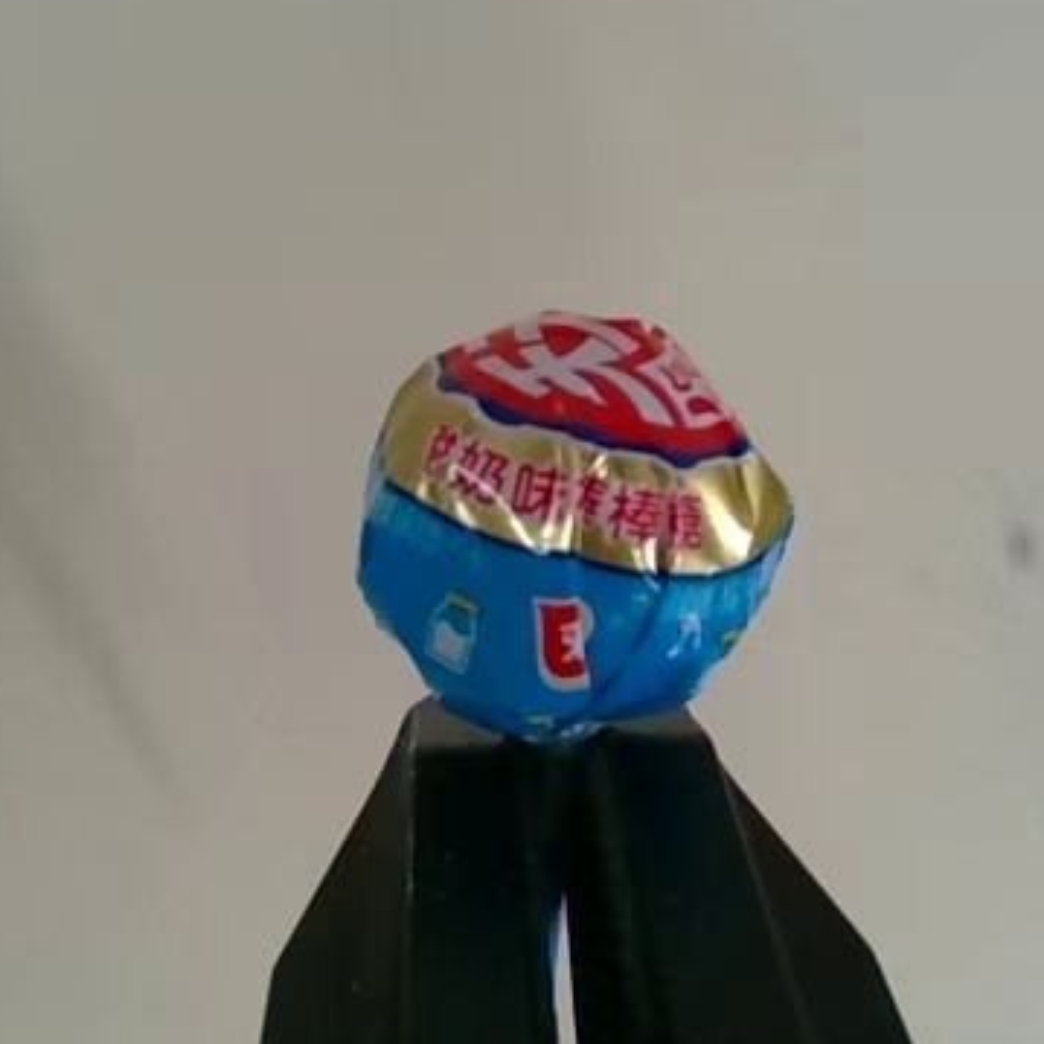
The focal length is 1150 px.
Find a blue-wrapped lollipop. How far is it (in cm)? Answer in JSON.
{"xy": [580, 522], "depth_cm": 7.5}
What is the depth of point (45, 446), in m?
0.17
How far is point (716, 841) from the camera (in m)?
0.07
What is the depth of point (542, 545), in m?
0.07
